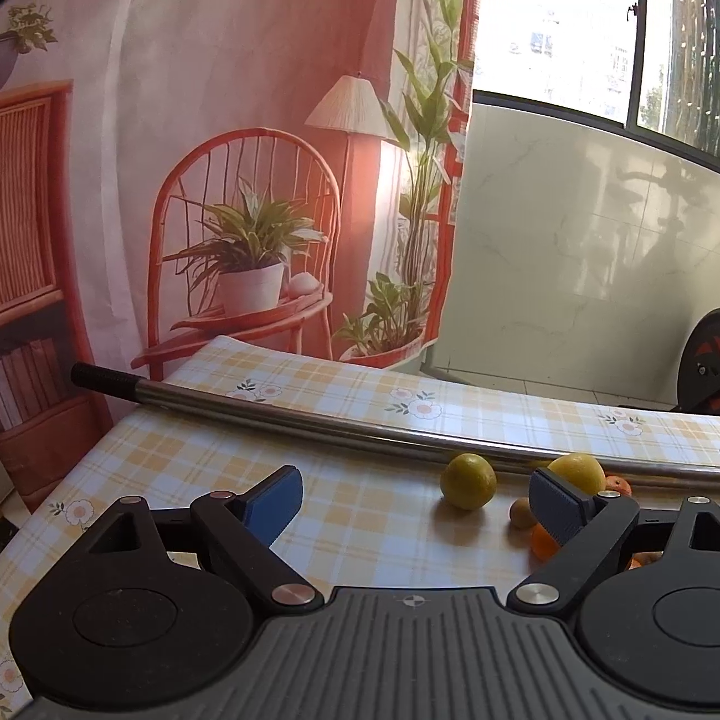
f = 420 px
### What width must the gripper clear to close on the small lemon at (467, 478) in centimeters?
4.6

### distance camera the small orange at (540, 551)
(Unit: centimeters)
29.5

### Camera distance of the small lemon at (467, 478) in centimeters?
32.9

